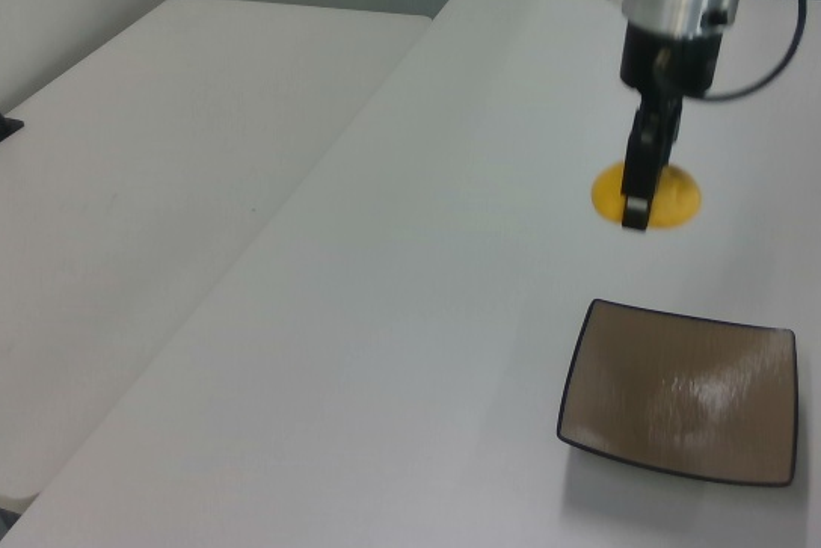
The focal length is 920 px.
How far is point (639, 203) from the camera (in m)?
0.78
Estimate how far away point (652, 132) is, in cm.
73.2
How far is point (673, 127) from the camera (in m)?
0.76
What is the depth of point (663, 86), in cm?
72.8
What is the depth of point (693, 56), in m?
0.71
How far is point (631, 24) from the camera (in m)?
0.75
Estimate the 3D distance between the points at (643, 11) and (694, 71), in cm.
6.5
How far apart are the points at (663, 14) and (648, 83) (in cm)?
6.1
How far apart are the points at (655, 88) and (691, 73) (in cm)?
2.9
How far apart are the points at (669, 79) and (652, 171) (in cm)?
7.4
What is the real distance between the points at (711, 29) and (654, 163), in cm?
11.1
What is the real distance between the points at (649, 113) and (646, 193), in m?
0.07
